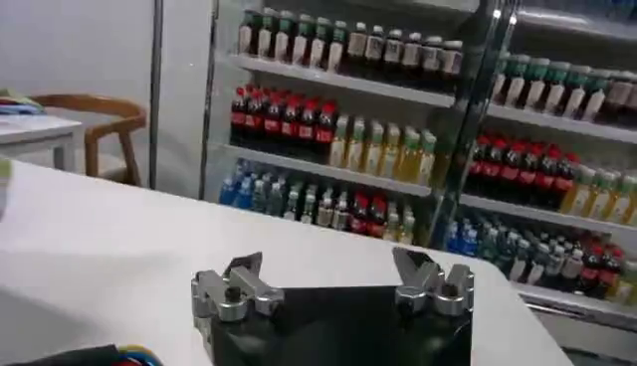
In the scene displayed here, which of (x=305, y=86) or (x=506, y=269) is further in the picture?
(x=305, y=86)

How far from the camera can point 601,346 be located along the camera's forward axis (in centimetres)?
129.6

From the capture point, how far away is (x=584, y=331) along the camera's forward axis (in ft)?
4.23

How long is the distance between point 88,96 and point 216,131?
2.198 ft

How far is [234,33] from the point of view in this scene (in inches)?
54.91

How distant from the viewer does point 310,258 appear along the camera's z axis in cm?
53.1

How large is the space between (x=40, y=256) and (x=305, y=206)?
103.6 cm

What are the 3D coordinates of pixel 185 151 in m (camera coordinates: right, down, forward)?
(-0.844, -0.232, 2.029)

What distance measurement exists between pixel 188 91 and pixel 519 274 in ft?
6.38

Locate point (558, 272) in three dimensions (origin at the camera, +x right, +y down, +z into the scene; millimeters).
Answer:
(997, 348, 1374)

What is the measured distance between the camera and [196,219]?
58.7cm

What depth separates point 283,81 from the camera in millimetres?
1599

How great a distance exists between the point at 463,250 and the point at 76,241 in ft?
4.38

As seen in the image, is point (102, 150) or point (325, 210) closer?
point (325, 210)

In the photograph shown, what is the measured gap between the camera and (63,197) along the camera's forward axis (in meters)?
0.57

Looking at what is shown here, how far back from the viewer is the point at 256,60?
1287 mm

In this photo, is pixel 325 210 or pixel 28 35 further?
pixel 28 35

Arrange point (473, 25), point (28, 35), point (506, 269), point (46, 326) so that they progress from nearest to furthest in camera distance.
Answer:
point (46, 326), point (473, 25), point (506, 269), point (28, 35)

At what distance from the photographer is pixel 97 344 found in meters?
0.31

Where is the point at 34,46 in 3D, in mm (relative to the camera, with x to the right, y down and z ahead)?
(-1742, -865, 1975)

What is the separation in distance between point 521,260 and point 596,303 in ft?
1.06

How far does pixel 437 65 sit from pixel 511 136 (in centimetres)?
52.0

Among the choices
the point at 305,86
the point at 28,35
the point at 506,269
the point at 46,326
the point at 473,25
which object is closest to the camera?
the point at 46,326
